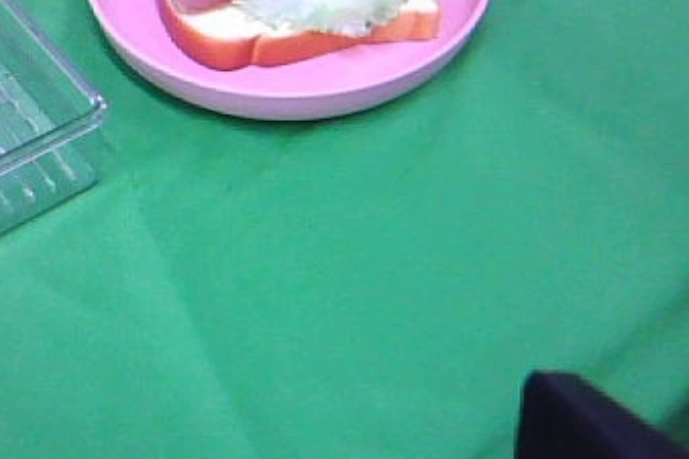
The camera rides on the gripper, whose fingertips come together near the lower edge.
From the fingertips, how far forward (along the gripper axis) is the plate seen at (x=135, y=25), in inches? 16.5 inches.
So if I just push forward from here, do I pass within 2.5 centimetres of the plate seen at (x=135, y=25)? No.
